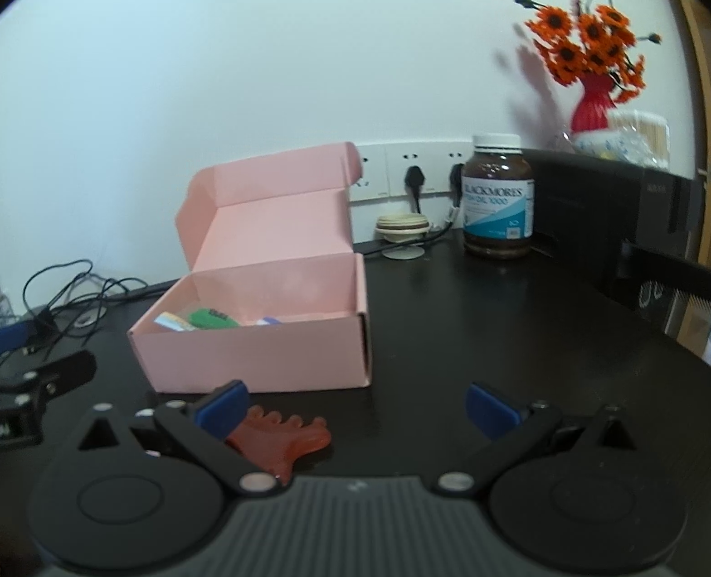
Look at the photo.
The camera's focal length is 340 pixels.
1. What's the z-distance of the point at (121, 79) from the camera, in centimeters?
36.4
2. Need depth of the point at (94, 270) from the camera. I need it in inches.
18.0
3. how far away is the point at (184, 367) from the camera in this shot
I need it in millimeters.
214
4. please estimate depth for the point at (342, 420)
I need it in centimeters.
19.7
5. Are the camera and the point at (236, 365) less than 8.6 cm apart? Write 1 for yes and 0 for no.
0
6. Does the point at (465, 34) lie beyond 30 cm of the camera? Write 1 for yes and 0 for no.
1
